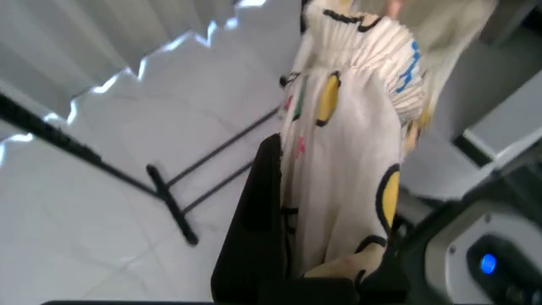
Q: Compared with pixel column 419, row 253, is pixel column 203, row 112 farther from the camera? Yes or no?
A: yes
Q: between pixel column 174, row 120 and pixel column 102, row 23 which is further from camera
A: pixel column 174, row 120
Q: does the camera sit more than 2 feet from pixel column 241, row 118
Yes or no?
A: yes
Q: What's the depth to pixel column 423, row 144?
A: approximately 3.7 feet
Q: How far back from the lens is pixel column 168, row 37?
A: approximately 4.3 feet
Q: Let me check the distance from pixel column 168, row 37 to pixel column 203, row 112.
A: approximately 1.4 feet
